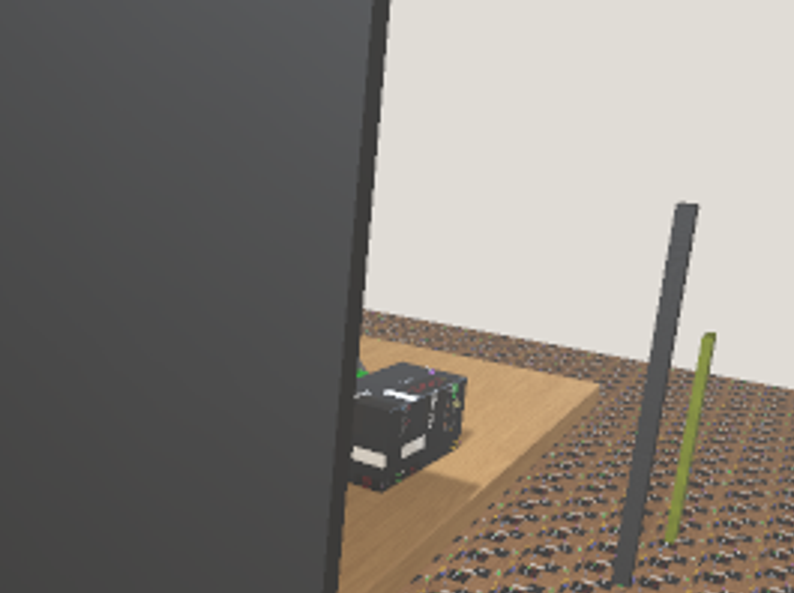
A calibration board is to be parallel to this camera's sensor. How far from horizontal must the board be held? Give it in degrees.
80 deg

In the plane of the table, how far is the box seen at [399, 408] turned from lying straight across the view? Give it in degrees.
61 deg

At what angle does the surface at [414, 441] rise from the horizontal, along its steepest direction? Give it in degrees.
90 deg

